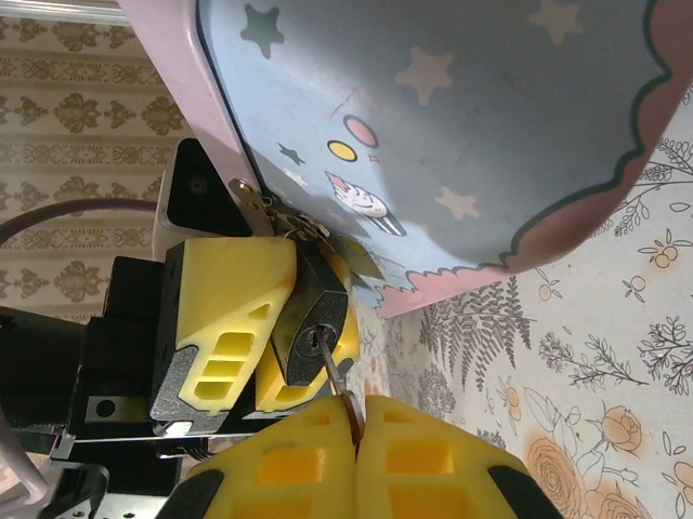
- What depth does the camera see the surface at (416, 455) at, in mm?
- 71mm
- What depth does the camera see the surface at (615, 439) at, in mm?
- 165mm
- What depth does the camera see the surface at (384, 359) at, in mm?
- 470mm
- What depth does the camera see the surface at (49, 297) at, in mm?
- 672mm
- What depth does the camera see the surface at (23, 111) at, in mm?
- 684mm
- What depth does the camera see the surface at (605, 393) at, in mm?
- 169mm
